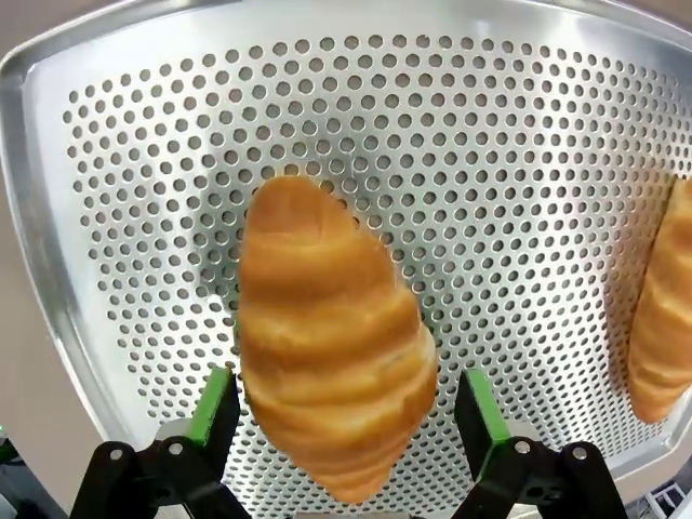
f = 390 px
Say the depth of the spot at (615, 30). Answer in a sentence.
The camera sees the spot at (615, 30) at a depth of 114 millimetres.
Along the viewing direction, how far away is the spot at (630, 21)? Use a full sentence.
The distance between the camera and the spot at (630, 21) comes out to 110 millimetres.
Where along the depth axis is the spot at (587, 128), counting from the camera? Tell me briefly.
The spot at (587, 128) sits 132 millimetres from the camera.
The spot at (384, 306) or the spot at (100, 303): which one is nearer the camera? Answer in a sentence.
In the depth comparison of the spot at (384, 306) and the spot at (100, 303), the closer one is the spot at (384, 306).
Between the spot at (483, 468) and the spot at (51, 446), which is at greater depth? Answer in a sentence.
For the spot at (483, 468) versus the spot at (51, 446), the deeper object is the spot at (51, 446).
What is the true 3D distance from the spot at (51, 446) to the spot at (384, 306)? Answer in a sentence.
The direct distance between the spot at (51, 446) and the spot at (384, 306) works out to 234 millimetres.
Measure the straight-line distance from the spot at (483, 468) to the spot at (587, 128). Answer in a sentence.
In the real scene, the spot at (483, 468) and the spot at (587, 128) are separated by 133 millimetres, point to point.
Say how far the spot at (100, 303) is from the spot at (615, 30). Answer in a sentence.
The Euclidean distance from the spot at (100, 303) to the spot at (615, 30) measures 248 millimetres.
